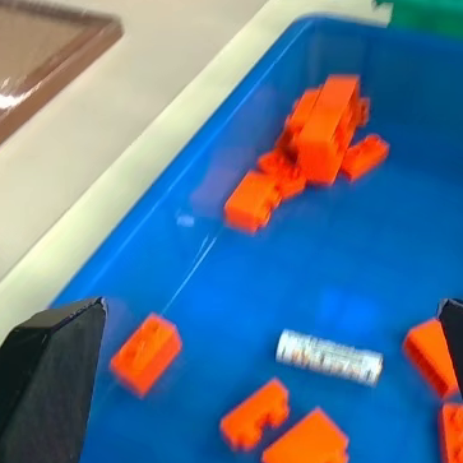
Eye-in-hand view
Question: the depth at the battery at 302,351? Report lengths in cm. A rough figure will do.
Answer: Somewhere near 22 cm.

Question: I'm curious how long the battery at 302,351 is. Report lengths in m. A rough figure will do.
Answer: Looks like 0.04 m.

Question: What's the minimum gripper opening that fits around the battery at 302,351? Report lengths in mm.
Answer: Something like 14 mm.

